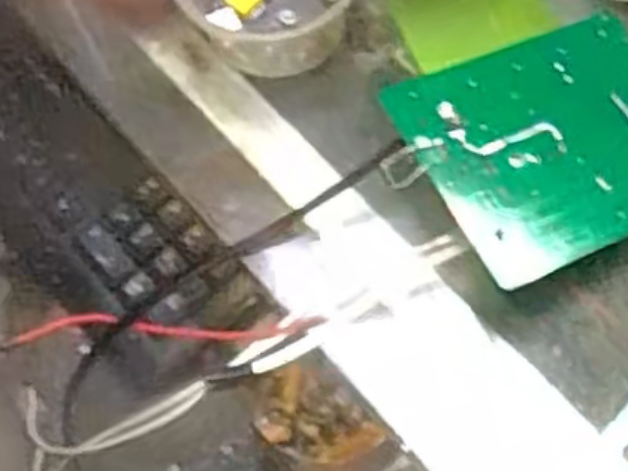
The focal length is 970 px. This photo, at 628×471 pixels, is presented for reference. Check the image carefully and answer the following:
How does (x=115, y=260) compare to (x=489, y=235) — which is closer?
(x=489, y=235)

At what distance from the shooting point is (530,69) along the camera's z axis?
0.381 m

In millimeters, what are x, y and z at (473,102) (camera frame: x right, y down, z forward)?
(62, -51, 371)

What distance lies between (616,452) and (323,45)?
0.660 ft

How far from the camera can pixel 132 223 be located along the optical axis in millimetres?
513

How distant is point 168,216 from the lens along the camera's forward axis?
1.670 ft

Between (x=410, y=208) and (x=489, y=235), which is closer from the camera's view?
(x=489, y=235)

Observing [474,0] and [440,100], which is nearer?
[440,100]

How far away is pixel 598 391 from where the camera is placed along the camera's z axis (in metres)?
0.349

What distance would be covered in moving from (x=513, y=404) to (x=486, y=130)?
10.2cm

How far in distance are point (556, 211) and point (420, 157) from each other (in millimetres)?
53

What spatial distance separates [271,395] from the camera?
0.477 m

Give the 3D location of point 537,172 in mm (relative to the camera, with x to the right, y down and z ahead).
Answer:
(83, -23, 358)

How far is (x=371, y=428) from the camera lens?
462 millimetres

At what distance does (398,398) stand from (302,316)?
4.7 cm

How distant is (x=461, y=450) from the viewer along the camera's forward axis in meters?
0.346

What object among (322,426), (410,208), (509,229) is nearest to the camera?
(509,229)

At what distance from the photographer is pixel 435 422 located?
1.149 ft

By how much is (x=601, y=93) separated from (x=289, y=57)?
13.2cm

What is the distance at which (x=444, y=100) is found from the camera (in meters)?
0.370

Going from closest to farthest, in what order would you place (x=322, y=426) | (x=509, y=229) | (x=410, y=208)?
(x=509, y=229) < (x=410, y=208) < (x=322, y=426)

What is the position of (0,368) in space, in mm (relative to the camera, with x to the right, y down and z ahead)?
(-385, 163, 1231)

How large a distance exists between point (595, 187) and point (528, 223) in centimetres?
3.2
